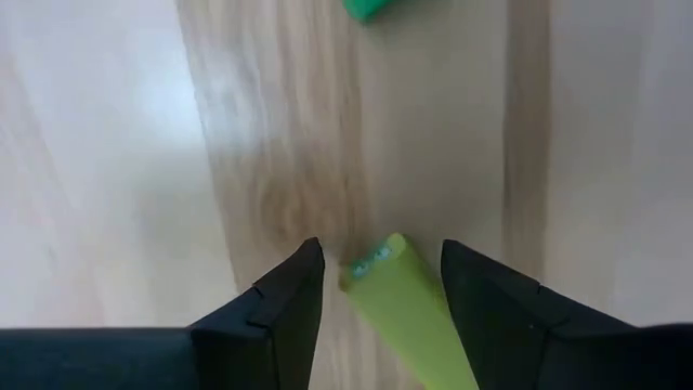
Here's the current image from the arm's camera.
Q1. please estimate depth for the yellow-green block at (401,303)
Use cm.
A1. Approx. 11.0 centimeters

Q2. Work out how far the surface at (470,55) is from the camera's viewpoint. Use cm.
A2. Approx. 9.8 centimeters

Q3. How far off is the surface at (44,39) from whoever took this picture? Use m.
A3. Approx. 0.087 meters

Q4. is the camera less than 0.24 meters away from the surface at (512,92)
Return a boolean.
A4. True

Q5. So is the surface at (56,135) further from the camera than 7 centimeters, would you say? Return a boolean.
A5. True

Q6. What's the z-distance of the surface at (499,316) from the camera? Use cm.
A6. Approx. 7.3 centimeters

